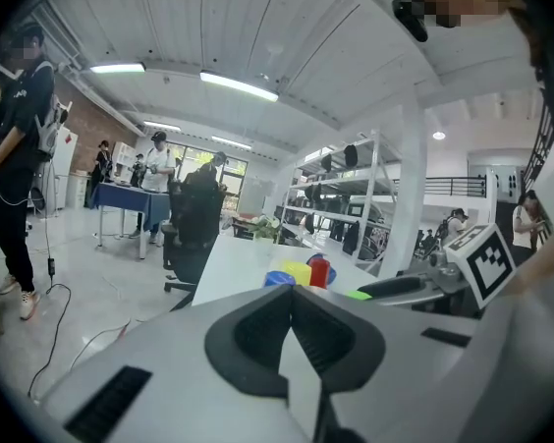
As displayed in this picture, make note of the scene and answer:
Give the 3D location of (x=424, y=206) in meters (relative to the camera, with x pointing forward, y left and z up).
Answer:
(4.683, -6.376, 0.570)

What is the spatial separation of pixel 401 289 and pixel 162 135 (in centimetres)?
268.0

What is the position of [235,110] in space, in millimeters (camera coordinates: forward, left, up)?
(2821, 983, 2492)

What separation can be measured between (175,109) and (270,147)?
292.2cm

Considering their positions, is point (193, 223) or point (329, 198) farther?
point (329, 198)

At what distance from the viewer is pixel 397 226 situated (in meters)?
1.286

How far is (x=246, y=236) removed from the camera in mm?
2518

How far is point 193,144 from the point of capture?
14.303ft

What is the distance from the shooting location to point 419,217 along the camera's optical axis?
1196 millimetres

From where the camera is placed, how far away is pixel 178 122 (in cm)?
343.5

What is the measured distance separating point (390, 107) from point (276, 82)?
178.8 centimetres

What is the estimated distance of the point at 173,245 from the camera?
110.0 centimetres

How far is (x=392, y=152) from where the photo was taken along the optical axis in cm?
130.4

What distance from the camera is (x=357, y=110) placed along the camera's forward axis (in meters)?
1.985

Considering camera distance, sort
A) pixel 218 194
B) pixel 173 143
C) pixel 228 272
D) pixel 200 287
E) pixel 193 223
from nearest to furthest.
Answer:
pixel 200 287
pixel 228 272
pixel 193 223
pixel 218 194
pixel 173 143

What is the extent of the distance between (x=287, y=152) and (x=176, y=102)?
11.140ft

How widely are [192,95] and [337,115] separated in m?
3.049

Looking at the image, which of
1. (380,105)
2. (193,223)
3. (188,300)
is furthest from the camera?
(380,105)

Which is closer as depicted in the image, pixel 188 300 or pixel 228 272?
pixel 228 272

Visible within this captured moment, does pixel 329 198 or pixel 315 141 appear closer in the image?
pixel 329 198

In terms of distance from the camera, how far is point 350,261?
4.357 feet

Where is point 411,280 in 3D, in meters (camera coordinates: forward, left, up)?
(0.160, -0.191, -0.088)

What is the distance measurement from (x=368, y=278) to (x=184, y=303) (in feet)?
4.107
